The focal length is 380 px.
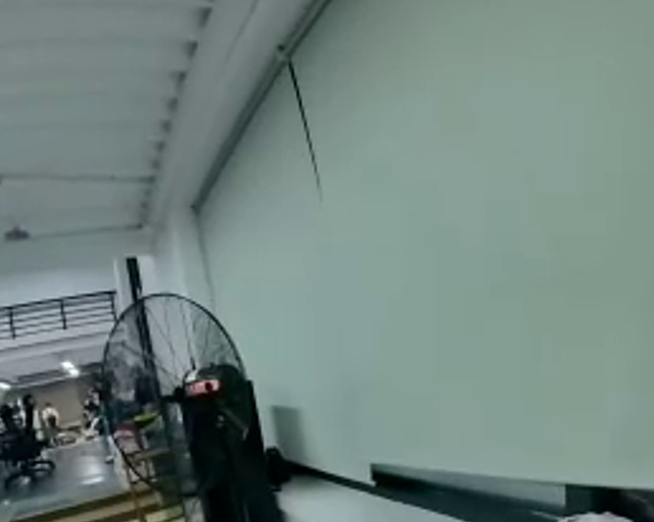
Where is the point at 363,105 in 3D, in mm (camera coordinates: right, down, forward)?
(135, -571, 1482)

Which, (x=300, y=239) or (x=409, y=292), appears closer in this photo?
(x=409, y=292)

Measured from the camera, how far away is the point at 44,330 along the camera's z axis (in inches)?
178.82

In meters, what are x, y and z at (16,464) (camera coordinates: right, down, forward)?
(-4.142, 2.343, 3.633)

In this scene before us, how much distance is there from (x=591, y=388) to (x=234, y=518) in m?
1.726

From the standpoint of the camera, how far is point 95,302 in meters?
5.001

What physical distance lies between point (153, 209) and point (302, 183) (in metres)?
2.378

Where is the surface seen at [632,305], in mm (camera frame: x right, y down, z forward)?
(665, 45, 754)

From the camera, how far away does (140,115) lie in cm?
254.7

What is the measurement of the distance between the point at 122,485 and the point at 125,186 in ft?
9.236

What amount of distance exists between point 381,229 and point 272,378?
4.002ft

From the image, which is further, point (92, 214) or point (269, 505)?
point (92, 214)

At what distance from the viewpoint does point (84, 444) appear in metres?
4.311

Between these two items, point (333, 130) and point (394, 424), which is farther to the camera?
point (333, 130)

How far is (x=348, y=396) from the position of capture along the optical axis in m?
1.580

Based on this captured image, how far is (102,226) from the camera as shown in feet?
12.324

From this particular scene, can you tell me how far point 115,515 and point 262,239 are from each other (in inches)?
105.44

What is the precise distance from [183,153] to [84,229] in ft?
5.782

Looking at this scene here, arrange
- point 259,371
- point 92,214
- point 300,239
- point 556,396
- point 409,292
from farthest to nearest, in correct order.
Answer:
point 92,214, point 259,371, point 300,239, point 409,292, point 556,396

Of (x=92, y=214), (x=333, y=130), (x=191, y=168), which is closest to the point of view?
(x=333, y=130)

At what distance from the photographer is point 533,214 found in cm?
96.4

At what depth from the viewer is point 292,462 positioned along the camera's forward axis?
2.072 m

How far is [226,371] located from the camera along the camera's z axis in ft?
4.046
